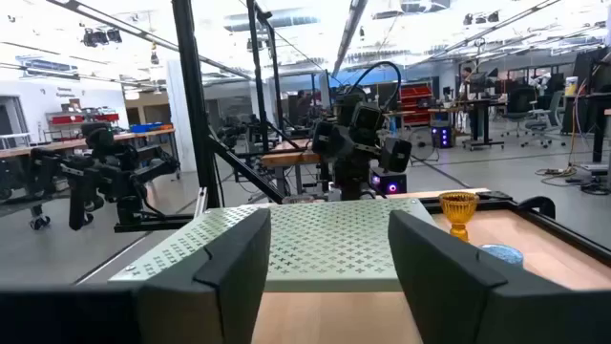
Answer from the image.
Q1. Let me know how far beyond the point at <467, 233> the point at <335, 19> sits along the viewing direction. Say it as you would aloud.
A1. fourteen feet

Q2. Depth-wise, which is further back, the point at <434, 182> or the point at <353, 240>?
A2. the point at <434, 182>

Q3. What's the z-distance of the point at <414, 85> from the camera? Say it as you would aloud.
A3. eighteen feet

